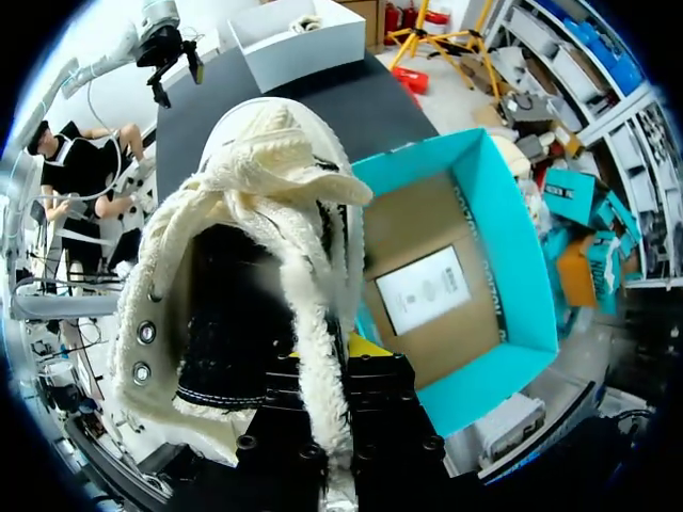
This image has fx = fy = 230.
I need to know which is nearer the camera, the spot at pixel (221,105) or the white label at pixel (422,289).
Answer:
the white label at pixel (422,289)
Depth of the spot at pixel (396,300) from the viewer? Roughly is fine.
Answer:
39 centimetres
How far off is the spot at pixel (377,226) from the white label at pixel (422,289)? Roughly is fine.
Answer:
14 centimetres
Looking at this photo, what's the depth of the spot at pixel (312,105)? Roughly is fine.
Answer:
44 centimetres
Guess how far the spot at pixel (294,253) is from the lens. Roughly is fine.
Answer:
7 centimetres
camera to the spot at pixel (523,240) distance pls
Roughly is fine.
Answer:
26 centimetres
